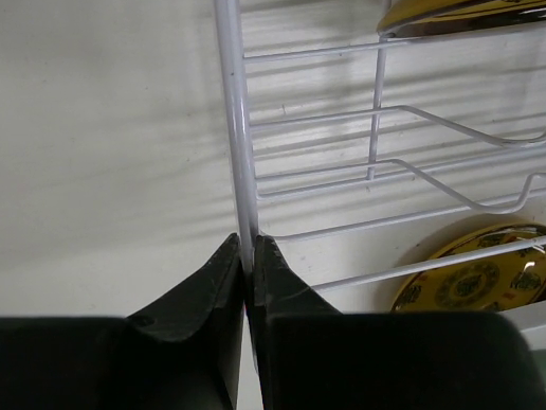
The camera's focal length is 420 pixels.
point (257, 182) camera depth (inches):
9.0
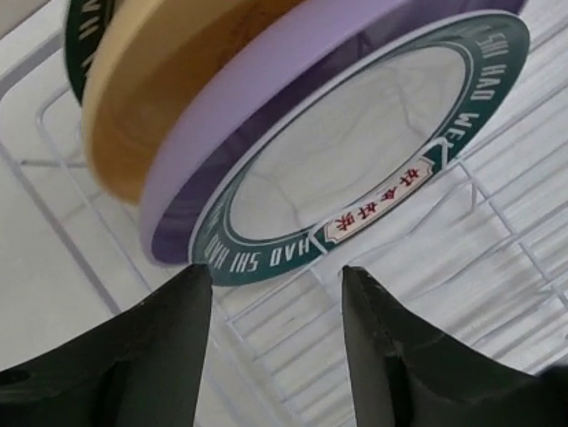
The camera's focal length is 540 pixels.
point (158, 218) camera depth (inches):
7.2
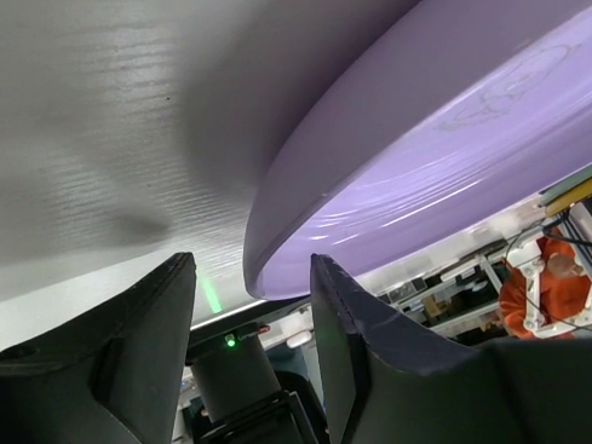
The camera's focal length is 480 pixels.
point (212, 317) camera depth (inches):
13.9
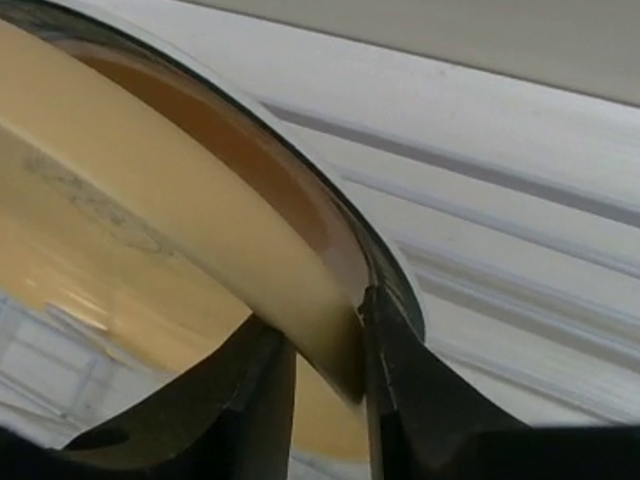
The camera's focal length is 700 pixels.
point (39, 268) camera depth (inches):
8.4
